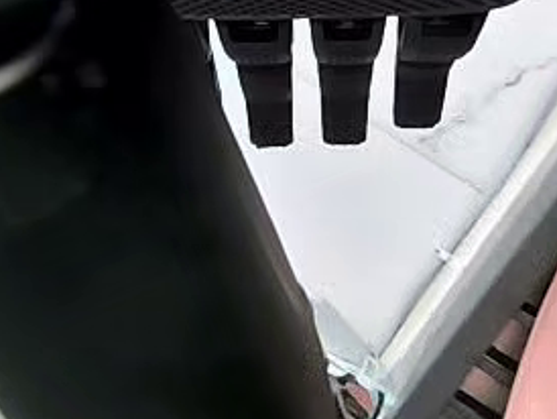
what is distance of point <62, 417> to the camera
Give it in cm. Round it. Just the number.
6
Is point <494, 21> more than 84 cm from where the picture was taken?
No
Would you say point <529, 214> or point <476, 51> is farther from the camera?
point <476, 51>
